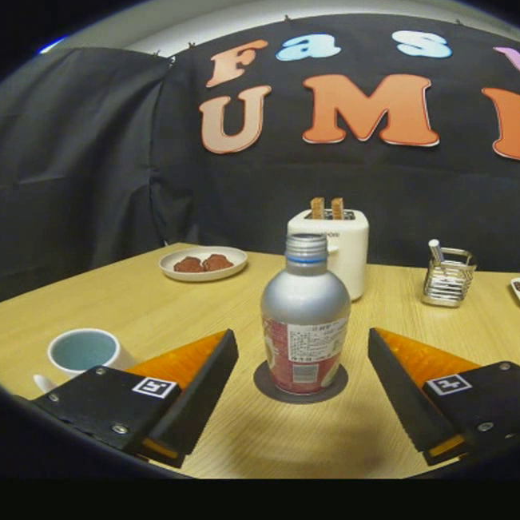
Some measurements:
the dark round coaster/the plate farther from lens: the plate
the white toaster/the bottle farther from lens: the white toaster
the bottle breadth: 7 cm
